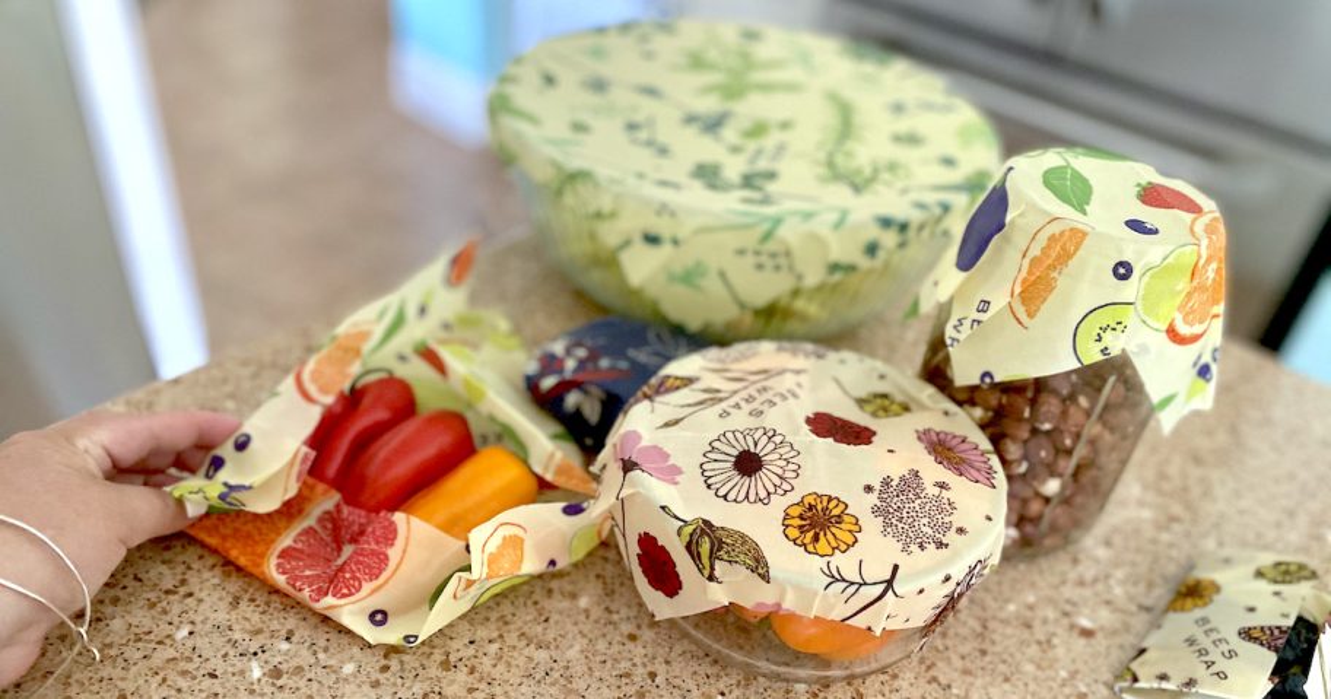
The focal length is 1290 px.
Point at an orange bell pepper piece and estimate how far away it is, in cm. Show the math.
Position in the image: (475, 492)
Endpoints: (412, 515), (530, 469)
Span in pixels = √((530 − 412)² + (515 − 469)²) = 127 px
True span ≈ 5.1 cm
Depth = focal length × true span / span in pixels = 1290 × 5.1 / 127 = 51.8 cm
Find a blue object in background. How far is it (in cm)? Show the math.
Position in the image: (600, 372)
Endpoints: (540, 406), (674, 330)
Span in pixels = √((674 − 540)² + (406 − 330)²) = 154 px
True span ≈ 6.8 cm
Depth = focal length × true span / span in pixels = 1290 × 6.8 / 154 = 57.0 cm
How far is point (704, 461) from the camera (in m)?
0.47
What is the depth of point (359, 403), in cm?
55.2
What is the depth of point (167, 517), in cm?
50.0
